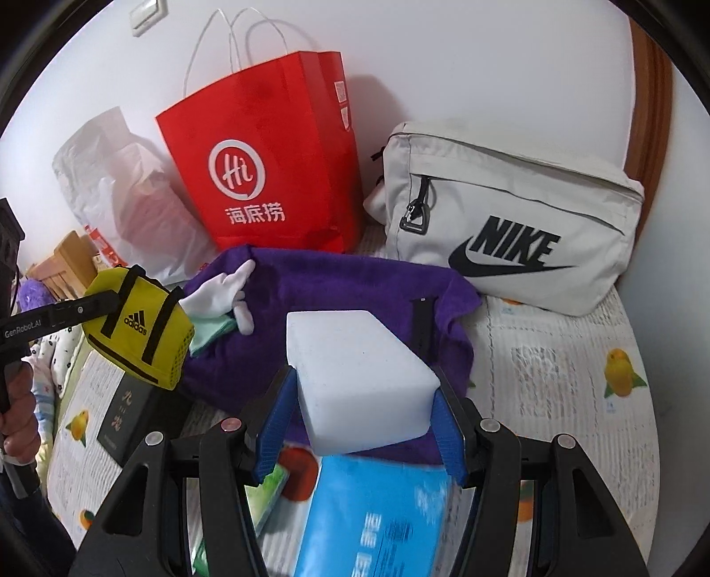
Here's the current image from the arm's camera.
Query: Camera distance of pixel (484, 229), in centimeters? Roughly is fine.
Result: It's about 25 cm away.
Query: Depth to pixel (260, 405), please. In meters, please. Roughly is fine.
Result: It's 0.08 m away.
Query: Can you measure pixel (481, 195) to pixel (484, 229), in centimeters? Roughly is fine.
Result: ~3 cm
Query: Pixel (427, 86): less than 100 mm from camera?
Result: No
